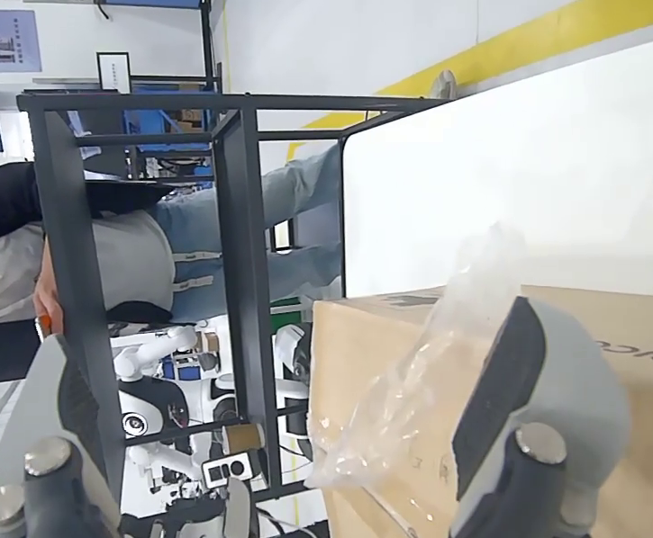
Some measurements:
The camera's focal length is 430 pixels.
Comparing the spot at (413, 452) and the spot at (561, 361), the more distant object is the spot at (413, 452).
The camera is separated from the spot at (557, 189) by 13 inches.
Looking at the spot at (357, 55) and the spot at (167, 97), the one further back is the spot at (357, 55).
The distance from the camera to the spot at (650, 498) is 5 inches.
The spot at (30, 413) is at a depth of 3 inches.
